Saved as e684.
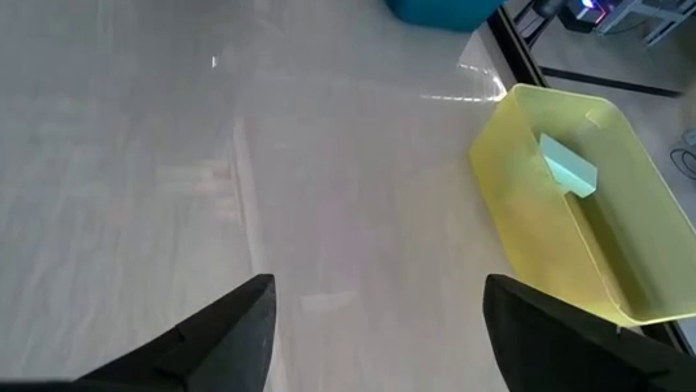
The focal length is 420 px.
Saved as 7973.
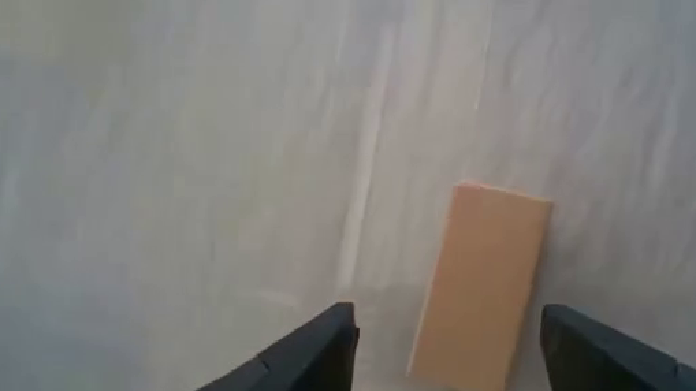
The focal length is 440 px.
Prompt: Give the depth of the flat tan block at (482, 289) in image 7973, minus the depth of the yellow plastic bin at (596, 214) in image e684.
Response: -0.243 meters

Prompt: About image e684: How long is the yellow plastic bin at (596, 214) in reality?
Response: 0.209 meters

